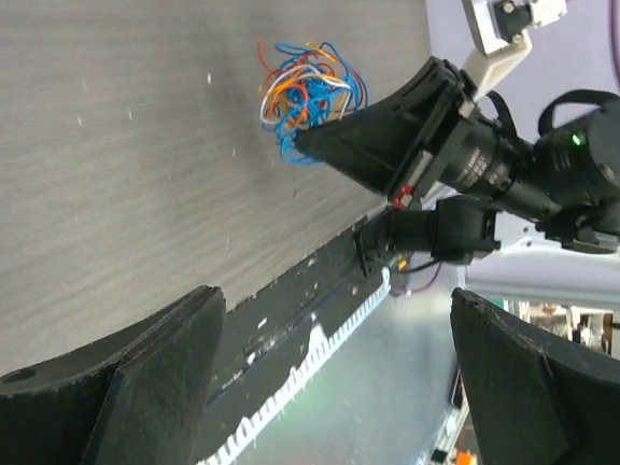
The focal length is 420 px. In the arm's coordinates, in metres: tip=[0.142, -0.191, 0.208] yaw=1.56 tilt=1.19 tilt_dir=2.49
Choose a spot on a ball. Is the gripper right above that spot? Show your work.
Ball: at (309, 93)
Going straight down, the gripper lands at: (66, 265)
Error right in the image ≈ 0.116 m
Error up in the image ≈ 0.117 m
Image right, in the arm's axes = (cos(yaw), sin(yaw)) = (cos(1.56), sin(1.56)) = (0.011, 1.000)
Image up, in the arm's axes = (-sin(yaw), cos(yaw)) = (-1.000, 0.011)
Move = error right · image right + error up · image up = 0.116 · (0.011, 1.000) + 0.117 · (-1.000, 0.011) = (-0.116, 0.117) m
Goal = tip + move = (0.142, -0.191) + (-0.116, 0.117) = (0.026, -0.074) m
Length of the move = √((-0.116)² + 0.117²) = 0.165 m
Lined up (within 0.02 m)? 0.165 ≥ 0.02, so no
